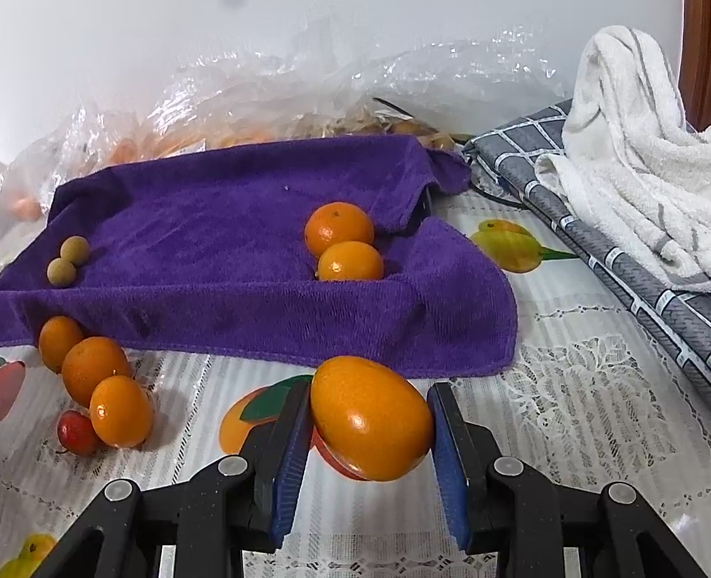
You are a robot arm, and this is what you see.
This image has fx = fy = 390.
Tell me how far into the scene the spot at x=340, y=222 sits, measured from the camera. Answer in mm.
221 mm
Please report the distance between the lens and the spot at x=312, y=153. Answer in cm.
33.0 cm
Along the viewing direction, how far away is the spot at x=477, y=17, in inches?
13.4 in
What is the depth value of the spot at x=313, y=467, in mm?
143 mm
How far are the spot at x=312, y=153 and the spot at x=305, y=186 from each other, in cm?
3.4 cm
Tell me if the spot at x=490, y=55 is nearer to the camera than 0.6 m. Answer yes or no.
yes
